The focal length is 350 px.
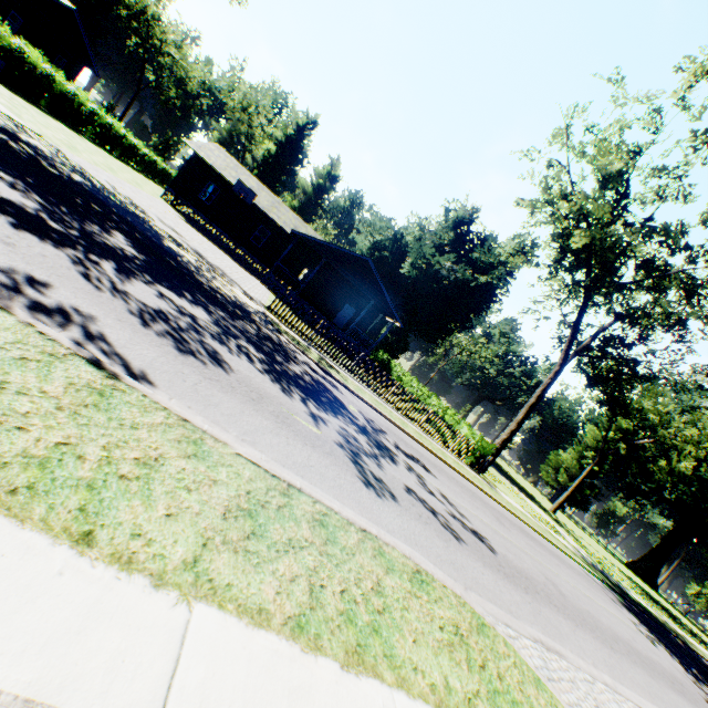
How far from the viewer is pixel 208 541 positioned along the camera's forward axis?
107 inches

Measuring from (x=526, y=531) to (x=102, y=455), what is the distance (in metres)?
17.1

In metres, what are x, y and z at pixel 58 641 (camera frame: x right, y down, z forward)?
(-1.38, 1.33, 1.65)

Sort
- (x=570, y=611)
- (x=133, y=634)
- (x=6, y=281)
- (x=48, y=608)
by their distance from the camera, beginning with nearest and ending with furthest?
(x=48, y=608) < (x=133, y=634) < (x=6, y=281) < (x=570, y=611)

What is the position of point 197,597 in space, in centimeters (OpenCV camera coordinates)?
(-101, 158, 229)

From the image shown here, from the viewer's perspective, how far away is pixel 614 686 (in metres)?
6.61

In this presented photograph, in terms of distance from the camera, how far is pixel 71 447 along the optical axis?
2.57 meters

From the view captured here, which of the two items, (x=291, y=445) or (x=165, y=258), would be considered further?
(x=165, y=258)

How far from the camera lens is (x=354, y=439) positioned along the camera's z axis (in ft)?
27.7

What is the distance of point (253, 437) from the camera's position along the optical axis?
16.3 feet

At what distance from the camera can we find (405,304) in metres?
44.7

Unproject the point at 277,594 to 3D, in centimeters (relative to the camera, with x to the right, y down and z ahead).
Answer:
(-60, 188, 276)

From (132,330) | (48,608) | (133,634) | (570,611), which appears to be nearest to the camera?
(48,608)

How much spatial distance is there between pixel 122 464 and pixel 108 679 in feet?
4.79

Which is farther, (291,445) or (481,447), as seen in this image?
(481,447)

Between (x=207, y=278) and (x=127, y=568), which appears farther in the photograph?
(x=207, y=278)

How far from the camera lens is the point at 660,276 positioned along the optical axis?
16.7m

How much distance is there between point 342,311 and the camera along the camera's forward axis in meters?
33.1

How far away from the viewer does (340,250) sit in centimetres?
2681

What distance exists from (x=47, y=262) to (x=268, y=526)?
4857 mm

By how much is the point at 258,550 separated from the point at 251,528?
227mm

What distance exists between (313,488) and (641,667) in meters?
11.1

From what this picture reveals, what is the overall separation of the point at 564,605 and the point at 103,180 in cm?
2177
